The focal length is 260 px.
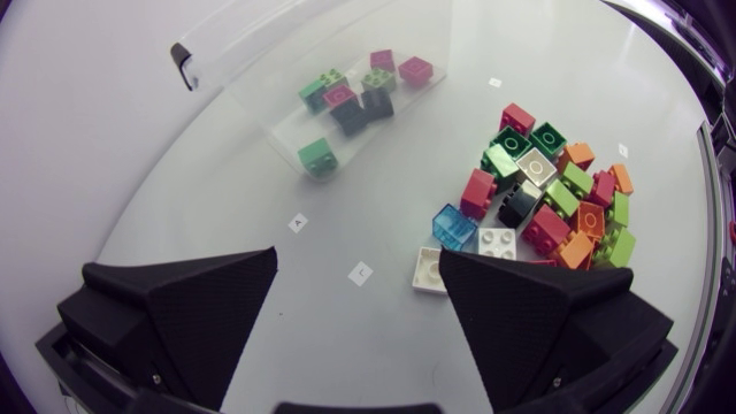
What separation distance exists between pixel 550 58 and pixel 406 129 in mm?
281

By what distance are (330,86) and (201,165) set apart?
0.926ft

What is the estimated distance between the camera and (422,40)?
0.232m

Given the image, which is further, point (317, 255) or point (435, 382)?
point (317, 255)

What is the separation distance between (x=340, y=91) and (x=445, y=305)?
0.192m

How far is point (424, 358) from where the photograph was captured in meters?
0.166

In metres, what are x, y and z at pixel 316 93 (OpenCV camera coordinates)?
(-0.031, -0.071, 0.187)

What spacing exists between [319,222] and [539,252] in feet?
0.676

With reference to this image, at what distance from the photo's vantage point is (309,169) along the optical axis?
0.808 ft

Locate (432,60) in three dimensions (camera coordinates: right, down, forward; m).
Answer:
(0.088, -0.147, 0.268)

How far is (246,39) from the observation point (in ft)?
0.373

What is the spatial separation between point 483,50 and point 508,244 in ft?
0.994

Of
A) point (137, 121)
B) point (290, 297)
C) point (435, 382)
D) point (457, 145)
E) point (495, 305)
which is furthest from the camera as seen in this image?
point (137, 121)

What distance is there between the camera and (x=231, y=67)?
11.7cm

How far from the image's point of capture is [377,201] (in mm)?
247

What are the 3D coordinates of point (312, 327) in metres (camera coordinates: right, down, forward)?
(-0.039, 0.121, 0.201)

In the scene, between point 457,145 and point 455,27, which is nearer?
point 457,145

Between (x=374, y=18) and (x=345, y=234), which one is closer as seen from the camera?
(x=374, y=18)

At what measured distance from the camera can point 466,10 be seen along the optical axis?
15.67 inches

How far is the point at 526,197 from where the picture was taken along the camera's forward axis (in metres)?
0.176

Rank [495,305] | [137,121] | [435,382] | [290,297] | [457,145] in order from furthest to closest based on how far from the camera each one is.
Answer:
[137,121] → [457,145] → [290,297] → [435,382] → [495,305]

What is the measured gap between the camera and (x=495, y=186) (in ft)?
0.629

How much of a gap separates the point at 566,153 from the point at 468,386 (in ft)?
0.723
